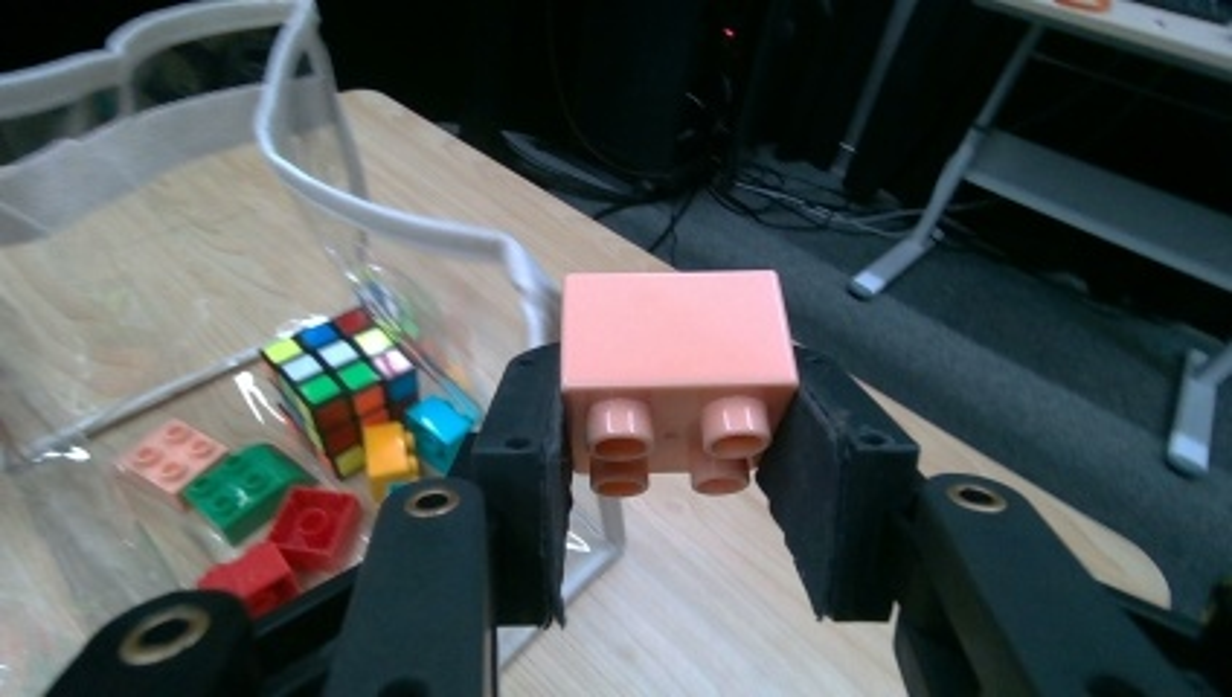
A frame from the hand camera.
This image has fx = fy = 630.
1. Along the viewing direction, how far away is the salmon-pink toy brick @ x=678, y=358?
3.4 inches
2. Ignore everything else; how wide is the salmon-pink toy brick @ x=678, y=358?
1.2 inches
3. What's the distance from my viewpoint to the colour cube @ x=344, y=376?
12.2 inches
